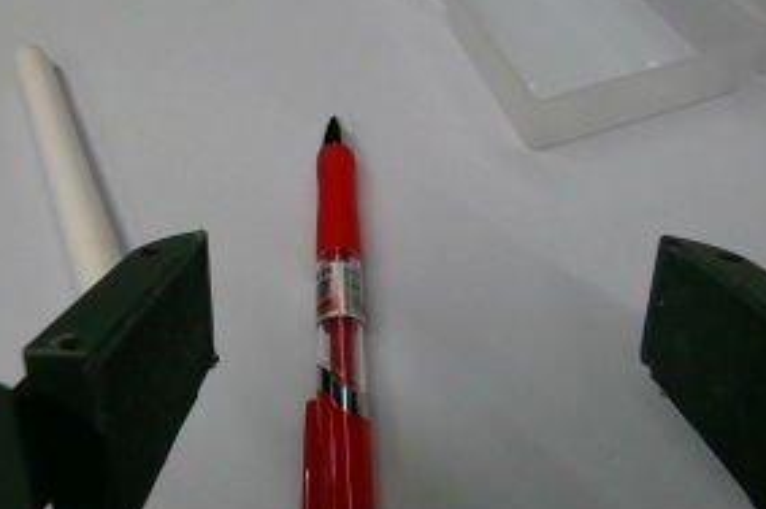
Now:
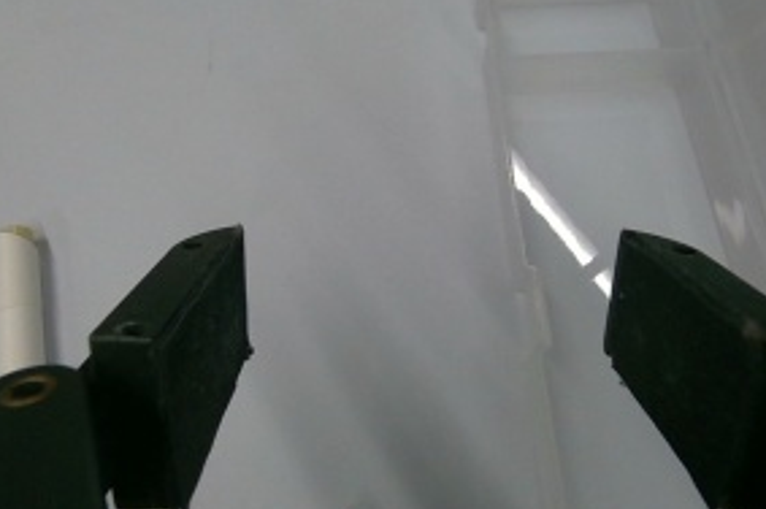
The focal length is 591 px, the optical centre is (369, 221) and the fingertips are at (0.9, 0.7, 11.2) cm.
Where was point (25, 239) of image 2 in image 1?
[42, 59]
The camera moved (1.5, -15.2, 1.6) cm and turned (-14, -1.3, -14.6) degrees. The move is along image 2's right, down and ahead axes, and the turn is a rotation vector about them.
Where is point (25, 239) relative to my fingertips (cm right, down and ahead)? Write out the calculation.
Match in image 1: (42, 59)
Lens distortion: small
Without the rotation = (42, 59) rotated by (14, 1.3, 14.6) degrees = (96, -195)
Disparity in y = -195 - 239 = -434 px
Pixels from centre = -195 - 221 = -416 px
Depth = (focal length * move down - pixels from centre * move ahead) / disparity = (591 * (-15.2) - (-416) * 1.6) / (-434) = (-8983.2 - (-665.6)) / (-434) = -8317.6 / (-434) = 19.2 cm
Right of the camera = (x - centre x) * depth / focal length = (25 - 369) * 19.2 / 591 = -11.2 cm
Down from the camera = (y - centre y) * depth / focal length = (239 - 221) * 19.2 / 591 = 0.6 cm
Offset = (right, down, depth) - fingertips = (-11.2, 0.6, 19.2) - (0.9, 0.7, 11.2) = (-12.1, -0.1, 8.0) cm
If I closed now, would that point be between the fingertips? no
